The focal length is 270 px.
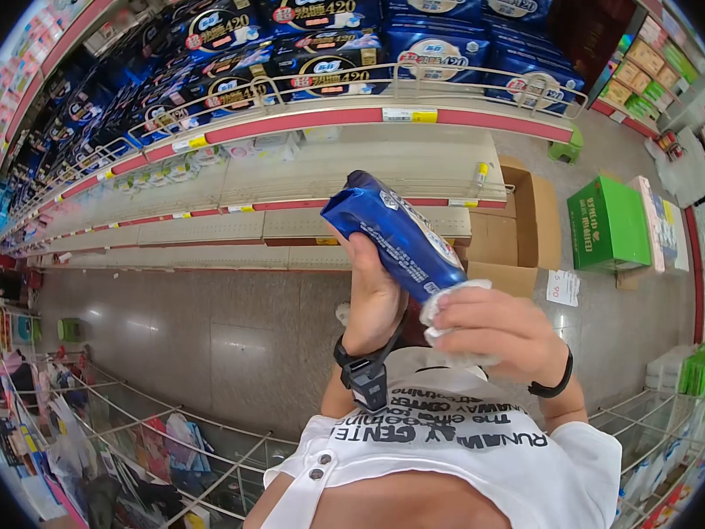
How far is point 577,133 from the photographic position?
115.8cm

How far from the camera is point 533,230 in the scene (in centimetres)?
116.8

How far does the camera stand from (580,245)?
48.70 inches

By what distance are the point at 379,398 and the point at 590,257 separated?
5.631ft

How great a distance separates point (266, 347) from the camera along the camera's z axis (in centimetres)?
141.2

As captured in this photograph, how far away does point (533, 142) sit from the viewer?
56.93 inches

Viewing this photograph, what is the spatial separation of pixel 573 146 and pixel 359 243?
1998 millimetres

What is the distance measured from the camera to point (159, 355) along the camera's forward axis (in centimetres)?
142.4

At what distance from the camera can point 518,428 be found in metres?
0.20

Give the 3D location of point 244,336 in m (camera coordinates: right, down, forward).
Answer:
(-0.627, 0.420, 1.438)

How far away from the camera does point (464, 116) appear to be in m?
0.33

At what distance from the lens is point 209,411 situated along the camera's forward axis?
138.4 centimetres

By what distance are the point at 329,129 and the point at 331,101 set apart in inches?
13.06

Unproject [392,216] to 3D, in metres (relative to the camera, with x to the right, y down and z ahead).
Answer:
(0.028, -0.033, 0.182)

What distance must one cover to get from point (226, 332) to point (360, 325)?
147.0cm

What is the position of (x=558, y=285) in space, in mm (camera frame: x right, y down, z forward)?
(1260, 131, 1300)

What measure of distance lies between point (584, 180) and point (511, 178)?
80.7 centimetres
